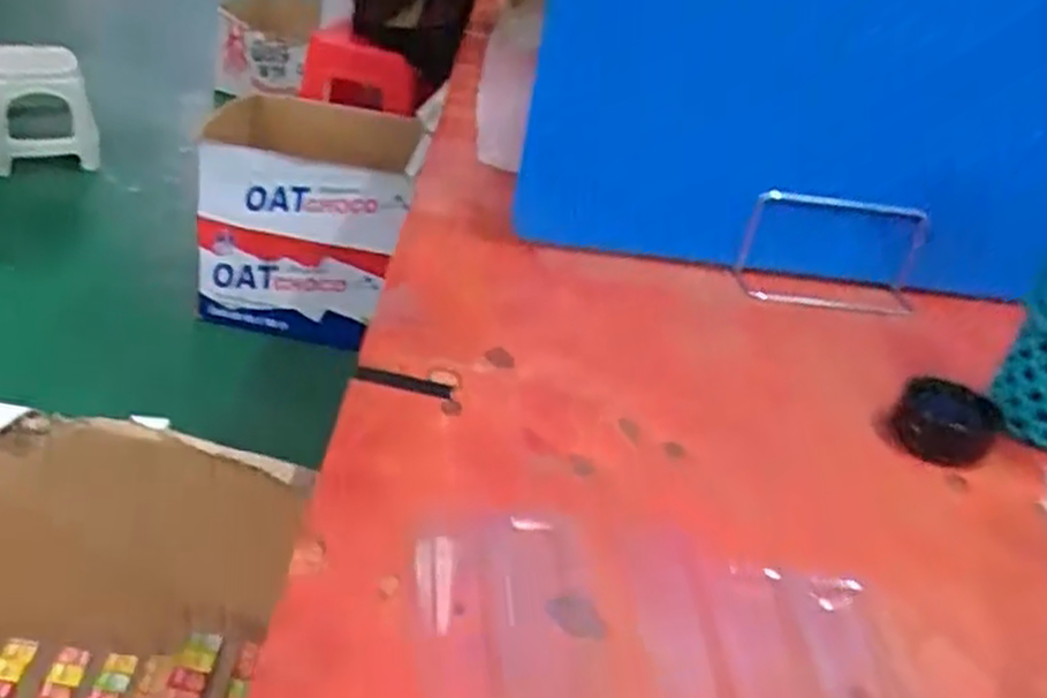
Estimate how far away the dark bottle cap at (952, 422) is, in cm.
59.4
